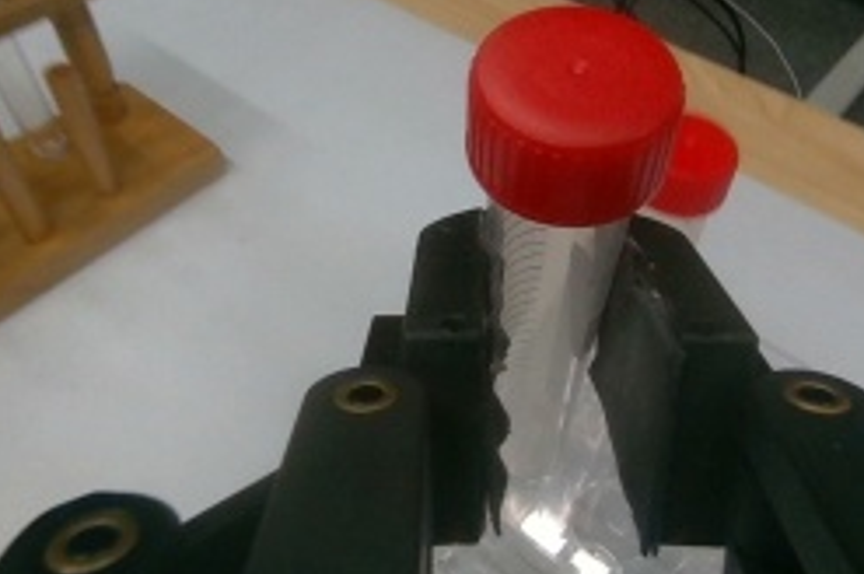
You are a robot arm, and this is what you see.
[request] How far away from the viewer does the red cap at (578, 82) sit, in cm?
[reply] 6.0
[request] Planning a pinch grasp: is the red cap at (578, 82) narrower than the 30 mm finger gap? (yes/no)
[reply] Yes.
